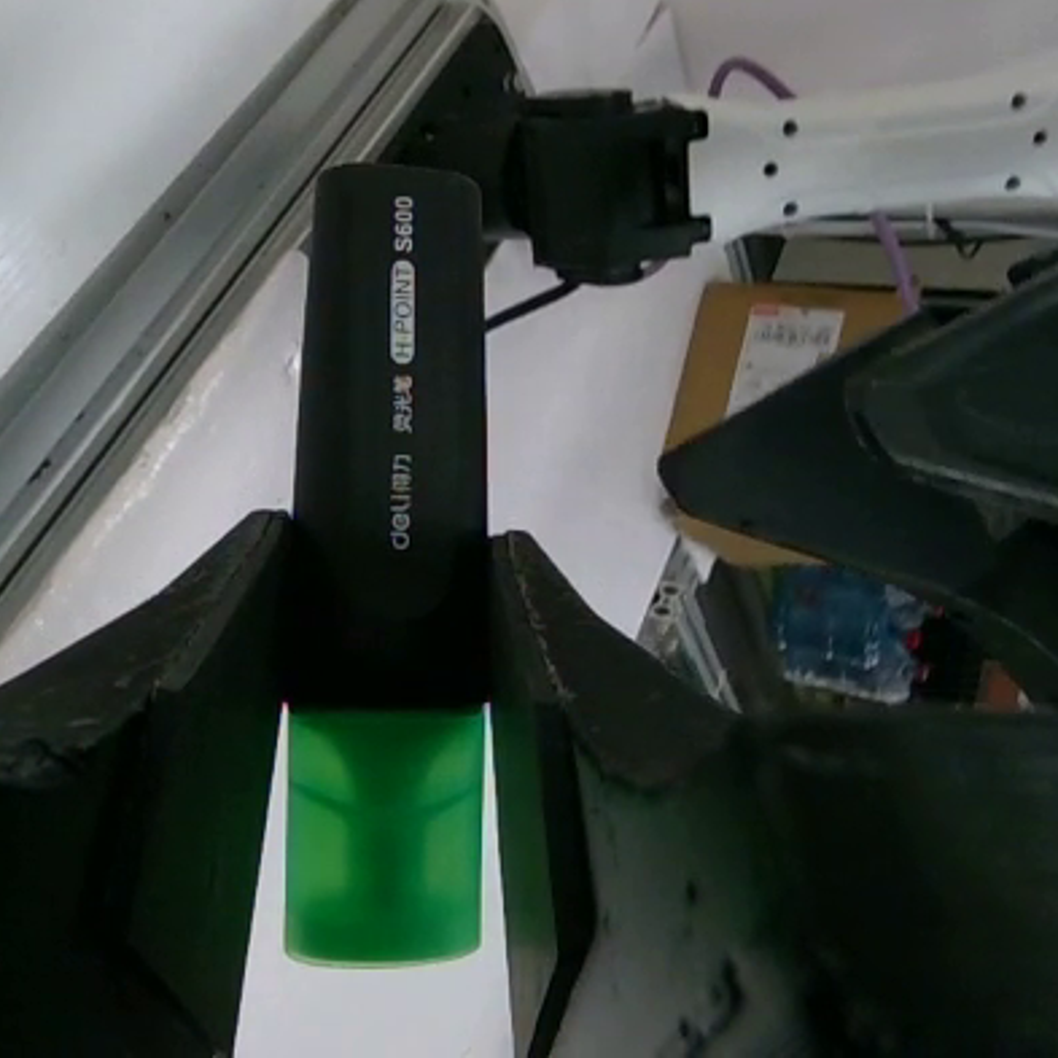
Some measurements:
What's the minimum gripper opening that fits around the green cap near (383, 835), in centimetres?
Around 2.5 cm, I'd say.

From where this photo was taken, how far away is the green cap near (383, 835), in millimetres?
132 mm from the camera.

